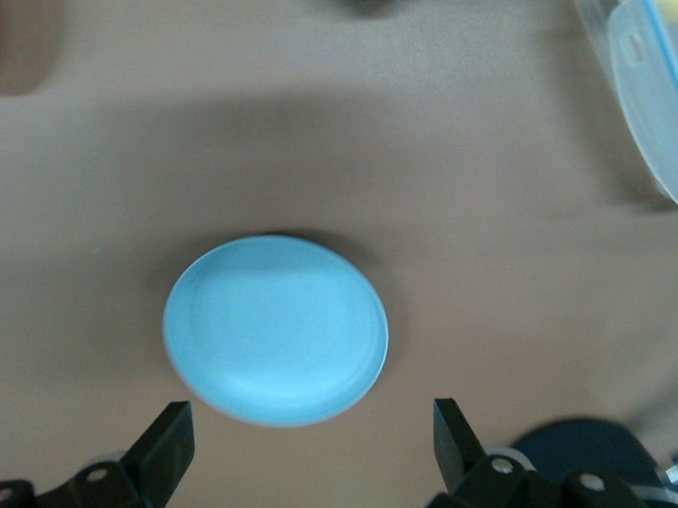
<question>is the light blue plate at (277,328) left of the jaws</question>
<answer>Yes.</answer>
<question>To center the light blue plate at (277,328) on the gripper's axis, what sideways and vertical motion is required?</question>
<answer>Left 4.9 centimeters, down 3.6 centimeters.</answer>
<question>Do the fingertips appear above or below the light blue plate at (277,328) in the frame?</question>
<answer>Below.</answer>
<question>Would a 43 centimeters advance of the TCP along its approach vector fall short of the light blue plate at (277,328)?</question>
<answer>No.</answer>
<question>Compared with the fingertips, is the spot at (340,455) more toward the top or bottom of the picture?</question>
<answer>Bottom.</answer>
